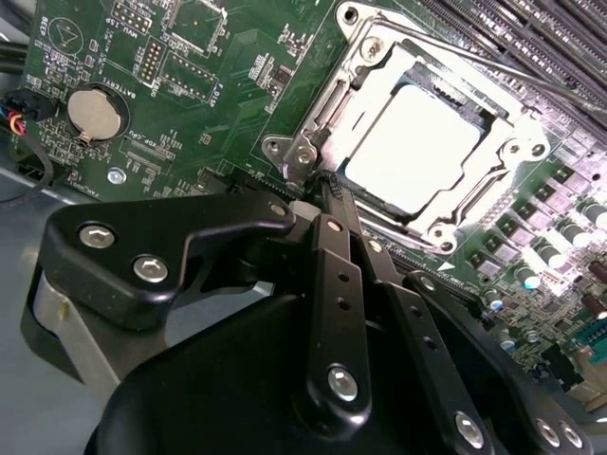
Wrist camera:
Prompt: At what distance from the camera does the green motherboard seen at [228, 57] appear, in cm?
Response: Roughly 14.0 cm.

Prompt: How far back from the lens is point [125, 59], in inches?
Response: Roughly 5.5 in.

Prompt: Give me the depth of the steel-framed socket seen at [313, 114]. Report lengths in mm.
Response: Roughly 145 mm.

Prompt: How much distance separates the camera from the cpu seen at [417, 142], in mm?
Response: Roughly 147 mm.

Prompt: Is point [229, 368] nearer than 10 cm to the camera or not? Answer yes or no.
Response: Yes.

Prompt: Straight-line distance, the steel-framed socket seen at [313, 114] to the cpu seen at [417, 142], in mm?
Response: Roughly 42 mm.

